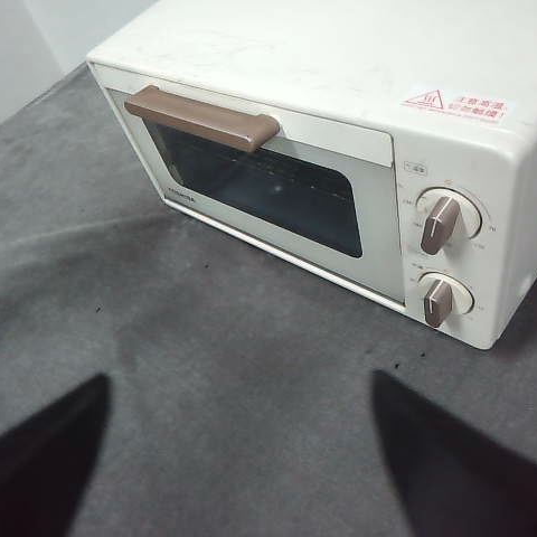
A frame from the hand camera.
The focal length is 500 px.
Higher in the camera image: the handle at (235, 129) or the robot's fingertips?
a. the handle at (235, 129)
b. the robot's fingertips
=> a
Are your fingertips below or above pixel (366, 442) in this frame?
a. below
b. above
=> b
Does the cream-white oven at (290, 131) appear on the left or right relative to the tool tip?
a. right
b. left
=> a
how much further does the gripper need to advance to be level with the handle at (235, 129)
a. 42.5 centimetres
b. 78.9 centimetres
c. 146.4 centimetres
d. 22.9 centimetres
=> d
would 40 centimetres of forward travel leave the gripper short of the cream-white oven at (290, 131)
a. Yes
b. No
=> b
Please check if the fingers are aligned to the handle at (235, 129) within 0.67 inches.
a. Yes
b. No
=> b
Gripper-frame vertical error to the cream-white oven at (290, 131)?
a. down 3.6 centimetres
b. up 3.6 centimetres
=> b
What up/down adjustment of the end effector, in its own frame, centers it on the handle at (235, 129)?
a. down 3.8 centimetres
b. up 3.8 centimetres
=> b
